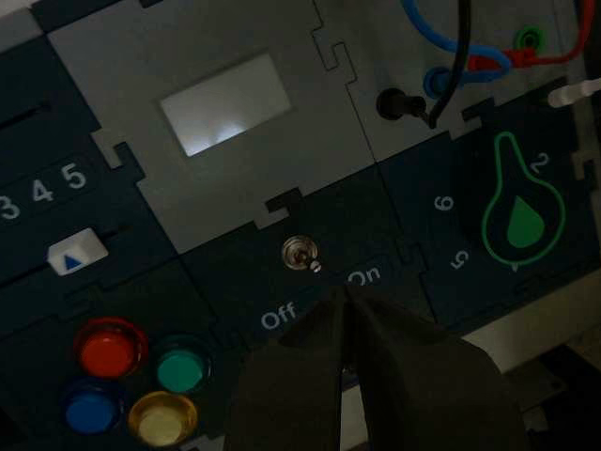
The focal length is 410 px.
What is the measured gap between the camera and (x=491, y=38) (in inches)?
6.65

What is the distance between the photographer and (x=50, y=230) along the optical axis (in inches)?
6.68

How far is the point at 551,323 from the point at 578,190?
165mm

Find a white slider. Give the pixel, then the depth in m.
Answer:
[75, 252], 0.162 m

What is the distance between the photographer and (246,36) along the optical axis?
0.158 m

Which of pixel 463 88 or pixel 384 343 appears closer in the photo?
pixel 384 343

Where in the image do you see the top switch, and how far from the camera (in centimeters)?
[299, 255], 18.6 centimeters

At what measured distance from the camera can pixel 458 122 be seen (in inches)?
7.00

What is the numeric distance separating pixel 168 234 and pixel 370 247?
0.296 feet

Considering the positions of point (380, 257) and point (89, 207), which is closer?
point (89, 207)

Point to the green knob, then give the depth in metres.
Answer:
(524,221), 0.174 metres

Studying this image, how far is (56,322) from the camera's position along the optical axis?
18.2cm

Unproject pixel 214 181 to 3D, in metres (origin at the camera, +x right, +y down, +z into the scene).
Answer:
(-0.036, -0.018, 0.173)

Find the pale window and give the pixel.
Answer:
(226, 102)

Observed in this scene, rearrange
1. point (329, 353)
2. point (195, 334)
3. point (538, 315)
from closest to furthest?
point (329, 353) < point (195, 334) < point (538, 315)

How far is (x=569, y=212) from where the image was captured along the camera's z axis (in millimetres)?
198

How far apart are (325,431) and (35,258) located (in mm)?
156

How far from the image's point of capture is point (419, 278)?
0.198 m

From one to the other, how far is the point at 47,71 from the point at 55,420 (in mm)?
155

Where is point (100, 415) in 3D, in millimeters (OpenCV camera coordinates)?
(-91, 87, 188)

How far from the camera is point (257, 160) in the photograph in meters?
0.172
